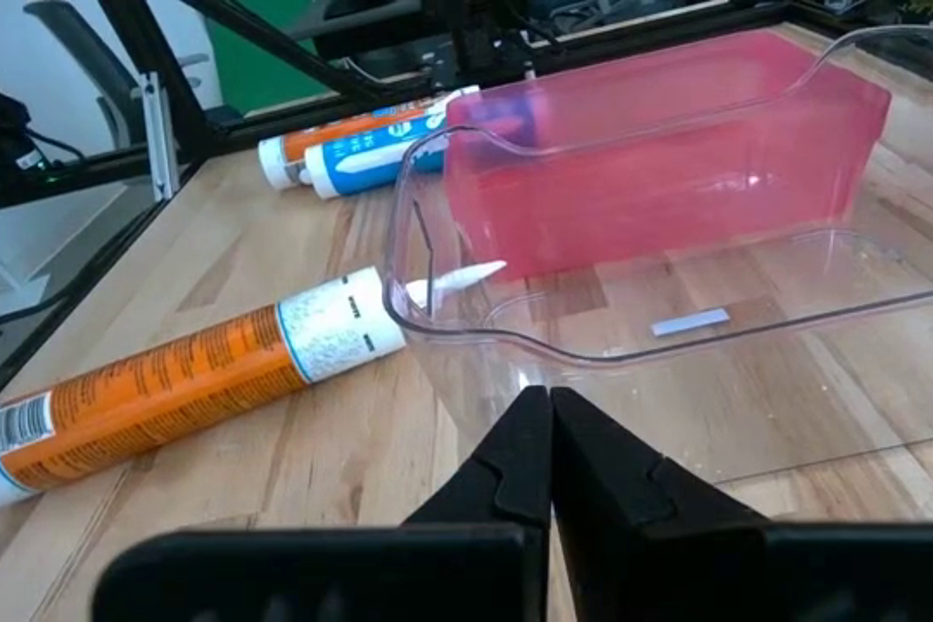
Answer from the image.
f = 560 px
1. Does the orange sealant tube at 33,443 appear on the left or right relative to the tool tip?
left
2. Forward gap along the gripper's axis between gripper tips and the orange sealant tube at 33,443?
4.8 in
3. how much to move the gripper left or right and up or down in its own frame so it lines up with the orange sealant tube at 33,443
8.9 in left, 3.5 in down
